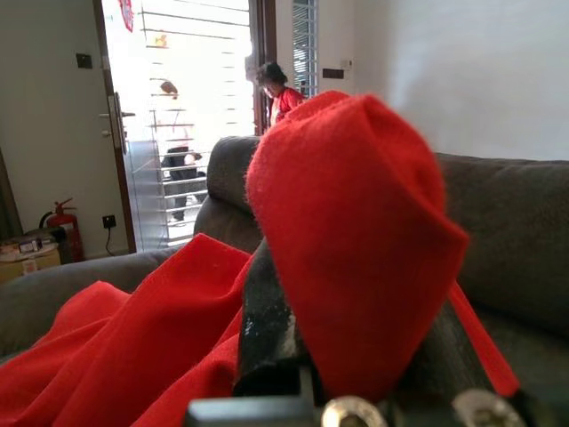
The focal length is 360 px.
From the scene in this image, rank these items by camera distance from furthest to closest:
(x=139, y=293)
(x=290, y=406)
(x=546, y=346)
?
1. (x=546, y=346)
2. (x=139, y=293)
3. (x=290, y=406)

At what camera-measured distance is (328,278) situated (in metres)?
0.076

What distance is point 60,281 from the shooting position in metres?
0.967

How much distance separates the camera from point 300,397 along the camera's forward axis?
6.9cm

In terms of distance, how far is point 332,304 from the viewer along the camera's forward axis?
0.076m

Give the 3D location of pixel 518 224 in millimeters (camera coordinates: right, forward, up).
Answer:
(282, 425, -19)

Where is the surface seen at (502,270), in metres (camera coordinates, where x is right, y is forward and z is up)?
(0.268, 0.435, -0.076)

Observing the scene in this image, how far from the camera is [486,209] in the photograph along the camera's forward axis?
0.463 m

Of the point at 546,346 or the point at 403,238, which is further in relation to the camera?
the point at 546,346

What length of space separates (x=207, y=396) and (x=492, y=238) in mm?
458

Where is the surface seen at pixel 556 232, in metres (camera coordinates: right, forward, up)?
(0.302, 0.392, -0.027)

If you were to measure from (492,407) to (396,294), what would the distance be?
2.5 centimetres

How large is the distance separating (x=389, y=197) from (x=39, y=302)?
3.551 feet

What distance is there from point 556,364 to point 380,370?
0.453m

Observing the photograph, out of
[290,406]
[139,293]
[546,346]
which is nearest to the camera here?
[290,406]

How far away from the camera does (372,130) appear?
71 millimetres

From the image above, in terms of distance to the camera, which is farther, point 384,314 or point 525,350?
point 525,350

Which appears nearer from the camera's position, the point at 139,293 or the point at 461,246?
the point at 461,246

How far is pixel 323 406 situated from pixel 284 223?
0.122ft

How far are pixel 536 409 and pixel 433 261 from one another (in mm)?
30

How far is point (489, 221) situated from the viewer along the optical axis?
45.5 centimetres

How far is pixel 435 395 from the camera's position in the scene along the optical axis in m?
0.072

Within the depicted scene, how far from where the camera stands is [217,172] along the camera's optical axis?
1158 mm
